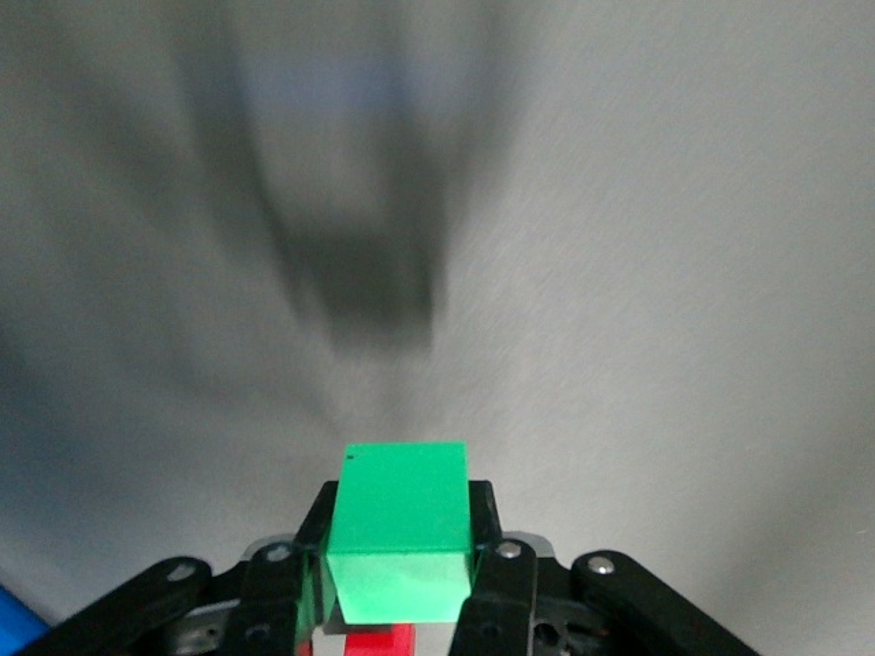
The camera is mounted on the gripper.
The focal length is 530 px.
<question>Jaw opening for the green cube?
1) 71 mm 2) 33 mm</question>
<answer>2)</answer>
<question>At what distance from the camera does the green cube appear?
1) 35 mm 2) 122 mm 3) 53 mm 4) 81 mm</question>
<answer>2)</answer>
